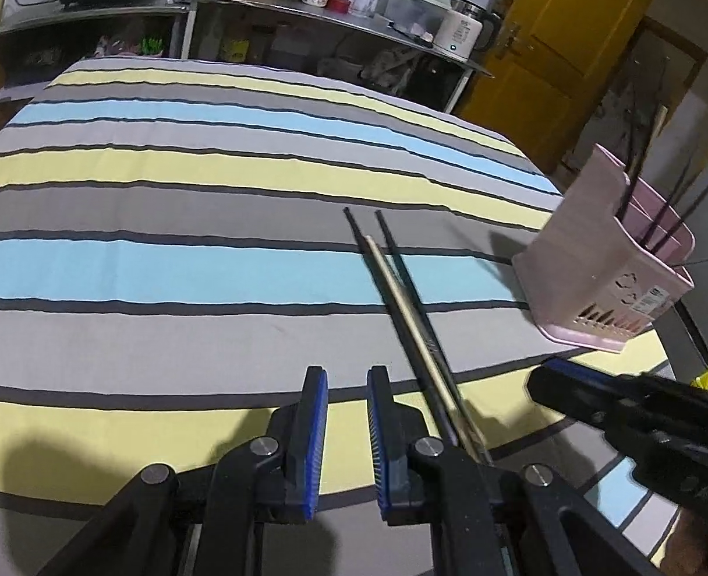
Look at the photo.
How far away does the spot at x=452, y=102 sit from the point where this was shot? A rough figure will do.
~1245 millimetres
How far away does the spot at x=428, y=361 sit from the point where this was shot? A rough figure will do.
~204 millimetres
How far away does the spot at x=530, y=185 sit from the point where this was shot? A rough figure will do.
~482 millimetres
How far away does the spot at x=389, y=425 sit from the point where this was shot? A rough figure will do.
~88 millimetres
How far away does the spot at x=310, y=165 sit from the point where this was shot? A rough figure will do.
~296 millimetres
